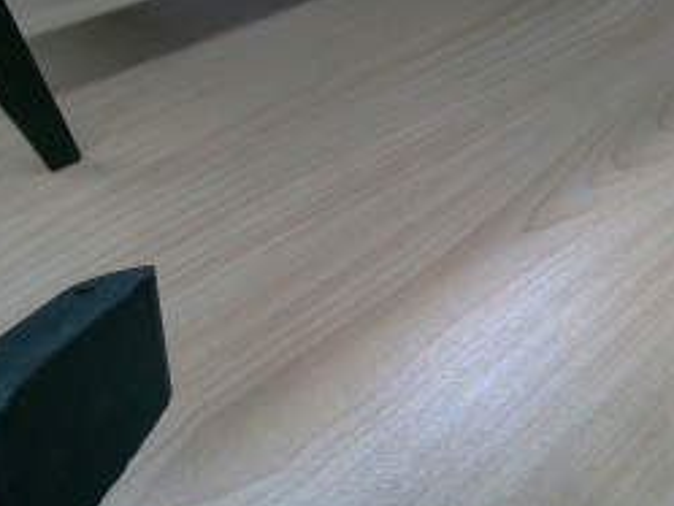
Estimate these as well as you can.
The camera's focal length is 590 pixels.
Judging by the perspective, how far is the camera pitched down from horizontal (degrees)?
43 degrees
